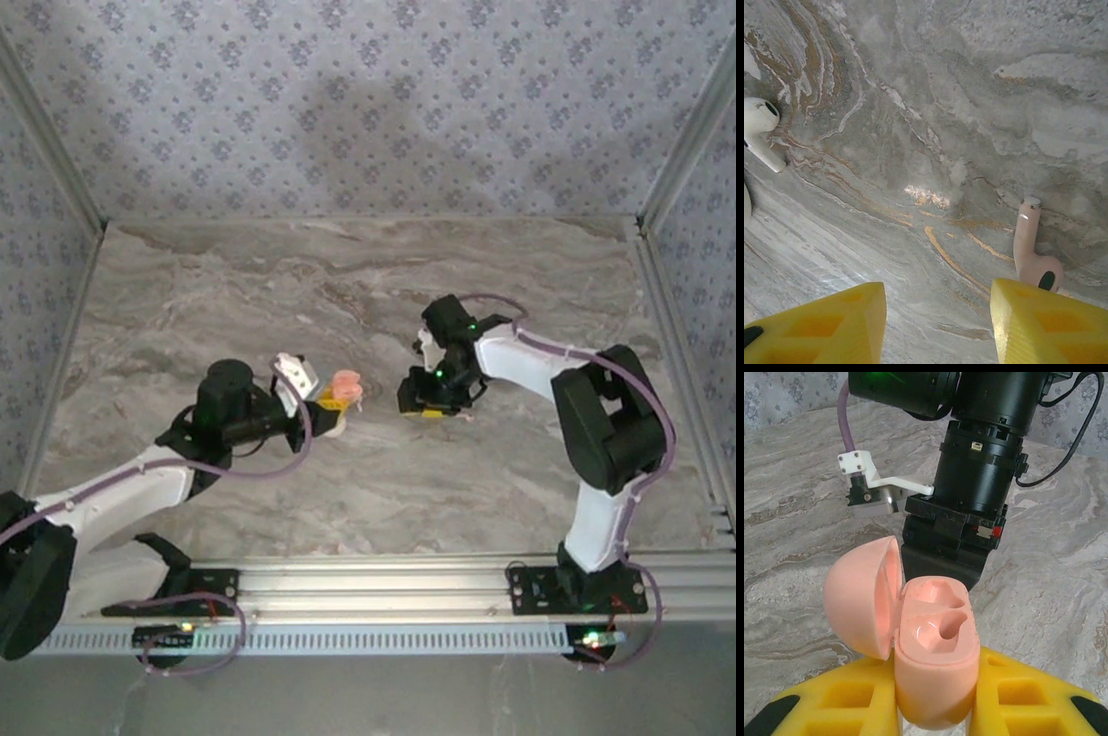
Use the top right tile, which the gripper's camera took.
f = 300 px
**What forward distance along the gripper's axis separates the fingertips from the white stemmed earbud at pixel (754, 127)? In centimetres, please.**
4.8cm

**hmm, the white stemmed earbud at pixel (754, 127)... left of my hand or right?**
left

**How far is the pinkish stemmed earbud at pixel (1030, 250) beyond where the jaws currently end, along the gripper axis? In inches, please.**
0.3in

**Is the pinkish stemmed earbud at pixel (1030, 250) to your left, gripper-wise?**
no

